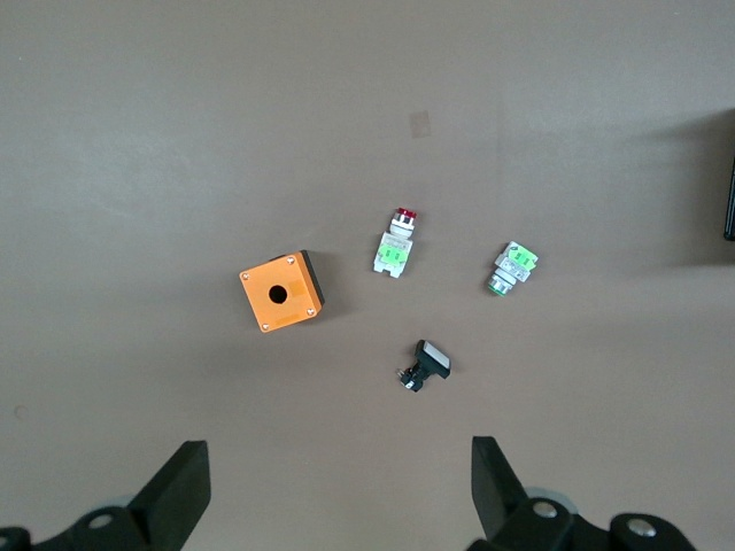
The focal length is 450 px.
- sensor-to-point at x=223, y=482 distance: 63.4 cm
- camera depth of the point at x=85, y=199: 57.3 cm
- the point at x=644, y=388 depth from viewpoint: 57.6 cm
- closer one (the point at x=123, y=347, the point at x=579, y=530): The point at x=579, y=530
- the point at x=242, y=366 z-depth: 60.2 cm
- lens-to-point at x=713, y=519 distance: 60.3 cm
- Euclidean distance the point at x=223, y=482 to the point at x=579, y=530: 63.7 cm
- line length the point at x=123, y=347 to the point at x=85, y=199: 20.2 cm
